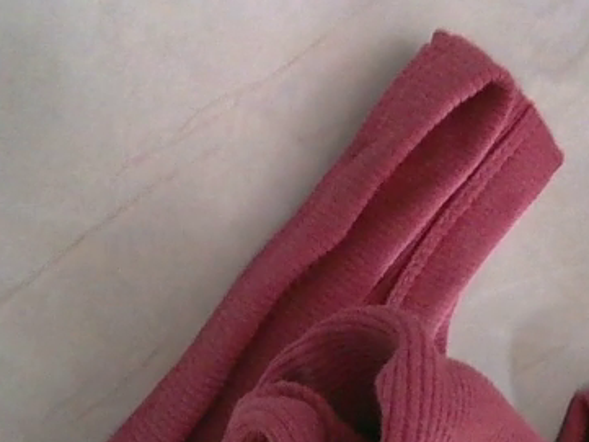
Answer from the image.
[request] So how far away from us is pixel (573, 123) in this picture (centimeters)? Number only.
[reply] 18.5
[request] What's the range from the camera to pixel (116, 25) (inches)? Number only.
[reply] 5.1
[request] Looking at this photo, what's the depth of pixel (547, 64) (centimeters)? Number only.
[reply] 17.7
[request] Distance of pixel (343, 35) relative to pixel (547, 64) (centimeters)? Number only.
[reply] 6.5
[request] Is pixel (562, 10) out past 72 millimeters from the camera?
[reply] Yes.
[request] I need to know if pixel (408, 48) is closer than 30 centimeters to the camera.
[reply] Yes.
